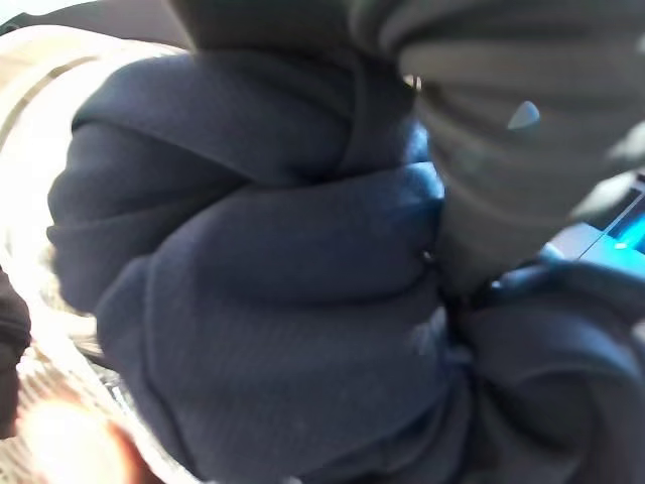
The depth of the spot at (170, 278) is 70 mm.
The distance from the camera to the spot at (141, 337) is 75 mm.
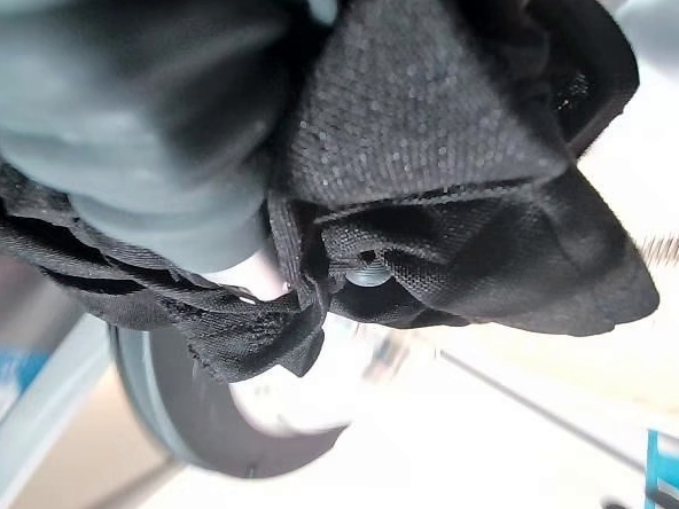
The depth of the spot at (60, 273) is 99 mm.
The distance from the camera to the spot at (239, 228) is 70 mm.
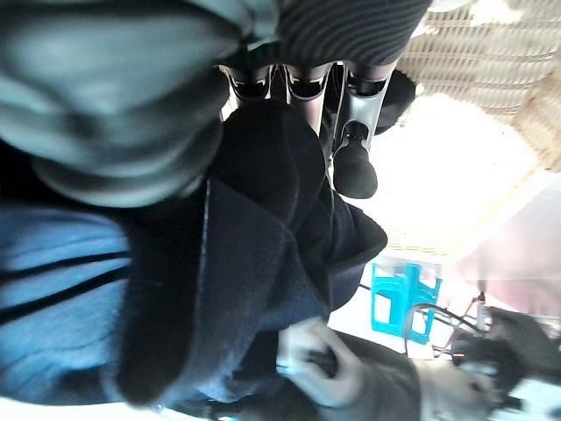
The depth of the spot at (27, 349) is 74 mm.
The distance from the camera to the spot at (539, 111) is 278 mm.
